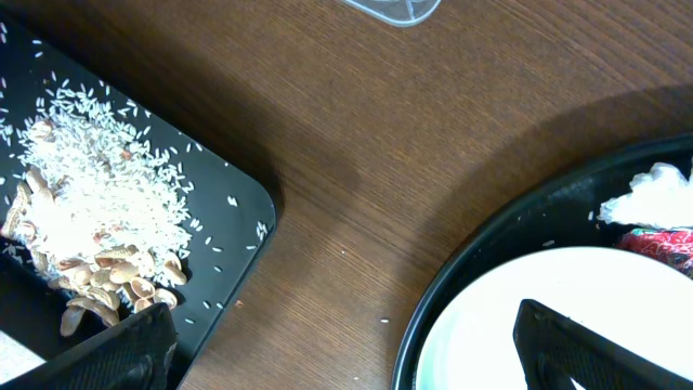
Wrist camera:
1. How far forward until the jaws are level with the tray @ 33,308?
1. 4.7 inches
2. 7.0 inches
1
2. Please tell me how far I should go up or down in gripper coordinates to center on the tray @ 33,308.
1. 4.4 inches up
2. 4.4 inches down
2
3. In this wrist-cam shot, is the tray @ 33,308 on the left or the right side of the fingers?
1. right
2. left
2
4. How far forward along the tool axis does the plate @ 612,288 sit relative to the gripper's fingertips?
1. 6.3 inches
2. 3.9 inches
2
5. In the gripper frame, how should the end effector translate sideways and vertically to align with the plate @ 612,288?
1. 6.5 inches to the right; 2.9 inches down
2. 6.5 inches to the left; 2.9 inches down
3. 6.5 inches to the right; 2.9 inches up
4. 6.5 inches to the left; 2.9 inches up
1
